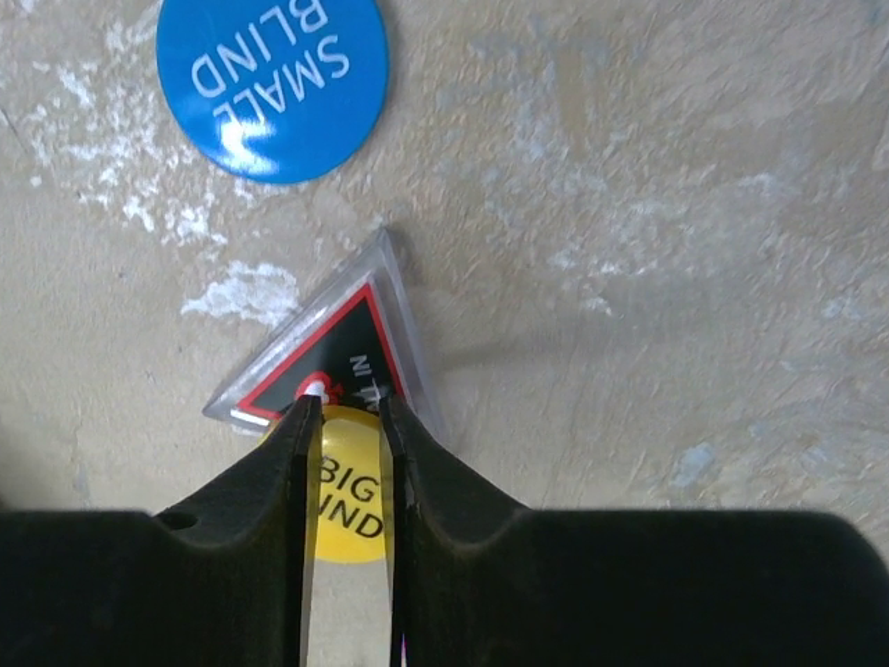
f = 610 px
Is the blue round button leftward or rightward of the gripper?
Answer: left
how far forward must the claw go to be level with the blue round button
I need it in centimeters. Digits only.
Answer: 4.2
